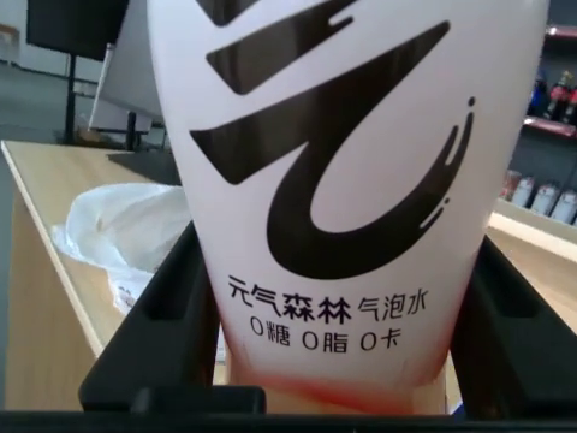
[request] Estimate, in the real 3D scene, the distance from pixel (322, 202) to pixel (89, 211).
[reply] Approximately 49.9 cm
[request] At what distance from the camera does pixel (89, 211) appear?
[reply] Approximately 49.4 cm
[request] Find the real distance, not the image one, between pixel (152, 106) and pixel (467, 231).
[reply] Approximately 92.9 cm
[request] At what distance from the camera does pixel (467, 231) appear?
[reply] Approximately 7.3 cm
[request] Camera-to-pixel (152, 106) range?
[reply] Approximately 89.8 cm
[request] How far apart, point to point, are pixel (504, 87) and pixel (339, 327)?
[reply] Approximately 5.1 cm
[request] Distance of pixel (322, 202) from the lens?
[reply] Approximately 6.5 cm
